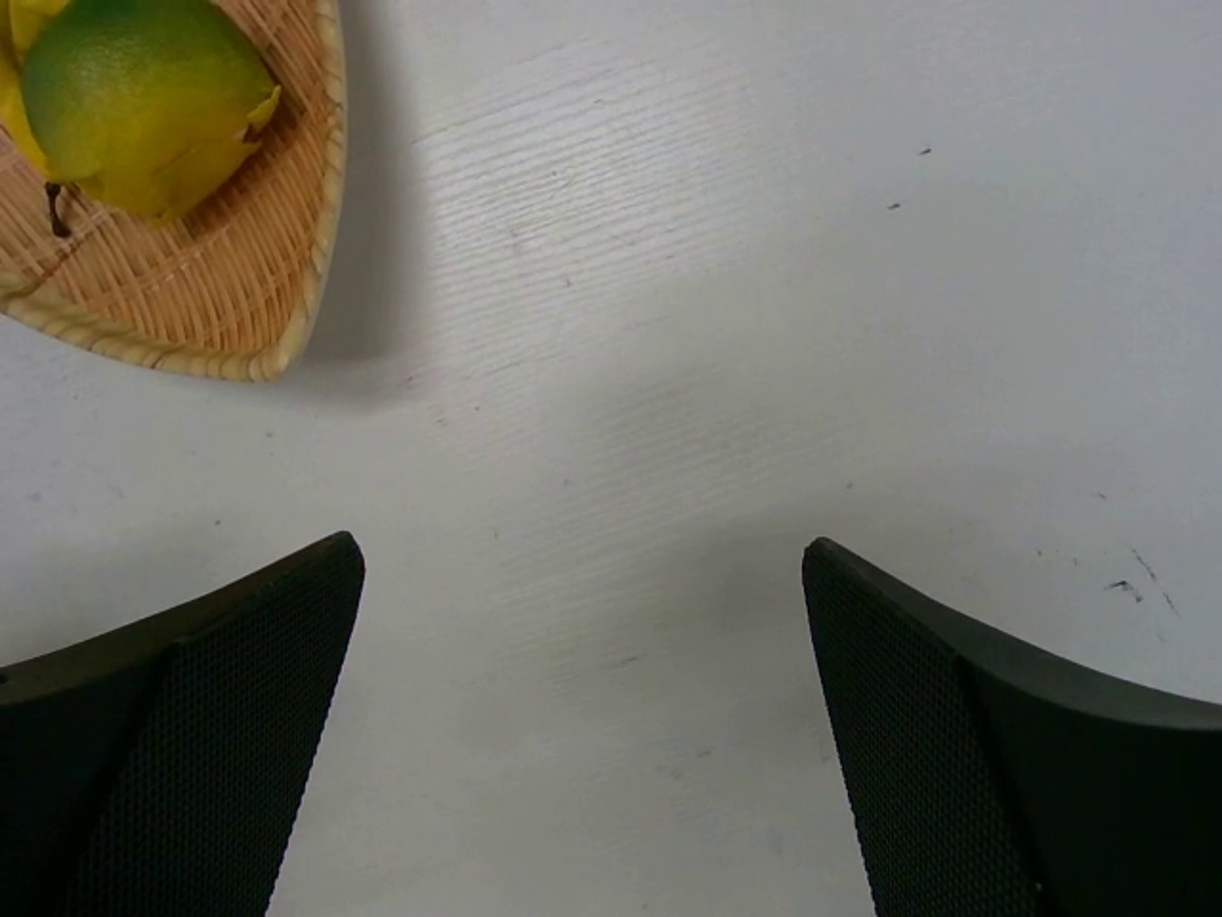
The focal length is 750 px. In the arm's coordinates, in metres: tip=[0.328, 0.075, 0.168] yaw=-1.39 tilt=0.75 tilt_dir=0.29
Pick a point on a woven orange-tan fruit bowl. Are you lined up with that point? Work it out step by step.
Woven orange-tan fruit bowl: at (210, 295)
Where the gripper would land, going straight down: (636, 458)
Gap right in the image ≈ -0.158 m
Gap up in the image ≈ 0.062 m
Image right, in the arm's axes = (cos(yaw), sin(yaw)) = (cos(-1.39), sin(-1.39)) = (0.180, -0.984)
Image up, in the arm's axes = (-sin(yaw), cos(yaw)) = (0.984, 0.180)
Move = gap right × image right + gap up × image up = -0.158 × (0.180, -0.984) + 0.062 × (0.984, 0.180) = (0.033, 0.167) m
New position = tip + move = (0.328, 0.075) + (0.033, 0.167) = (0.361, 0.242) m
Distance to move = √(0.033² + 0.167²) = 0.170 m
Lined up (within 0.02 m)? 0.170 ≥ 0.02, so no
